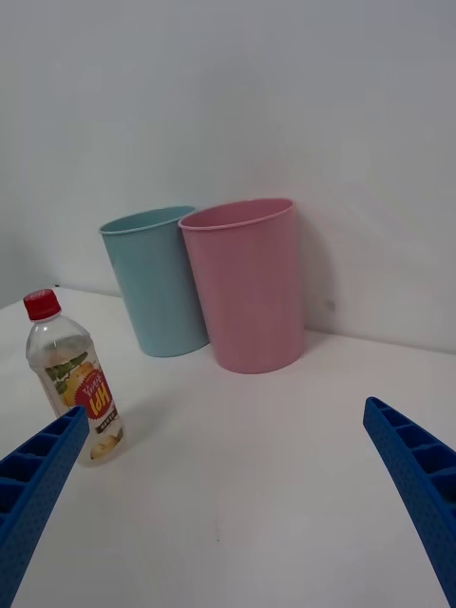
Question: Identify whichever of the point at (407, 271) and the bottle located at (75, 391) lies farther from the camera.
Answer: the point at (407, 271)

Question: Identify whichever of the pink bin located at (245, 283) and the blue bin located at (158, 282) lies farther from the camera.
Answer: the blue bin

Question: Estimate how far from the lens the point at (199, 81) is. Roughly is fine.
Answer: 57cm

